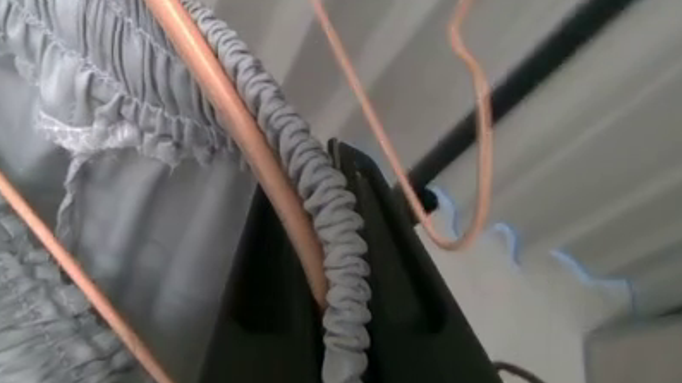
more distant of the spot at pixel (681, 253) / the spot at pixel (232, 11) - the spot at pixel (681, 253)
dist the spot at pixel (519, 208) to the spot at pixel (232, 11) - 0.8 metres
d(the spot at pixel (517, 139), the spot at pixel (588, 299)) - 0.6 metres
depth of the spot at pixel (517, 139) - 1.3 metres
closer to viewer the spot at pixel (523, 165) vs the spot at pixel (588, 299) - the spot at pixel (523, 165)
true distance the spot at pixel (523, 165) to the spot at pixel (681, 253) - 0.5 metres
